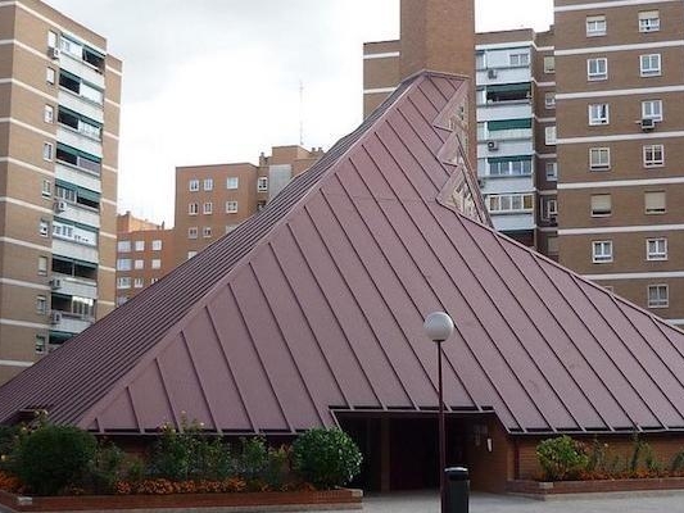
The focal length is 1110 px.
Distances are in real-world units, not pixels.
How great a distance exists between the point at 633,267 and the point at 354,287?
105 ft

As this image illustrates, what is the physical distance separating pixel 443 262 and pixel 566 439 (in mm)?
6667

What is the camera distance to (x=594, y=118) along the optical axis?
57355 mm

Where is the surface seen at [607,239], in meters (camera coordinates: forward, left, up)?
(56.09, -13.48, 0.88)

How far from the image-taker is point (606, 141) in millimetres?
56993

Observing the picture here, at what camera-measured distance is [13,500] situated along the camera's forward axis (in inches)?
817

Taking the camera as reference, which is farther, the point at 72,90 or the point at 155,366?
the point at 72,90

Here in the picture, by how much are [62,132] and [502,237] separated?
44823 millimetres

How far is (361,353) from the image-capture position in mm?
25203

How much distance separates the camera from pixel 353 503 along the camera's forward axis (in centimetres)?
2194

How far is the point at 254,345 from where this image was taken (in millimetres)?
24630

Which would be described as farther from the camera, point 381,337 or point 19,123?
point 19,123

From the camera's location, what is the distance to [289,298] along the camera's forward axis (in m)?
26.2

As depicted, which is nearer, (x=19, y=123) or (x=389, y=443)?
(x=389, y=443)

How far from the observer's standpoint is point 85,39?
7288 cm

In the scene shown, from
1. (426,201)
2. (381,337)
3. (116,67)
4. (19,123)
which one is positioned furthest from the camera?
(116,67)

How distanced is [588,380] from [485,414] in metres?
3.09

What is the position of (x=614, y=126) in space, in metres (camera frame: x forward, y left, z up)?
(57.01, -14.04, 6.72)

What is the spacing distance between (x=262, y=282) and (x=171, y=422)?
520 cm

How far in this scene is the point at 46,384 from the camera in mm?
28389

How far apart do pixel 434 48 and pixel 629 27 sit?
2002 cm

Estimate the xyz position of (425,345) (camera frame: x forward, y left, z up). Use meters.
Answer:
(25.92, -1.95, -2.08)

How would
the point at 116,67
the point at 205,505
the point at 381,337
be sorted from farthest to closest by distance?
the point at 116,67
the point at 381,337
the point at 205,505
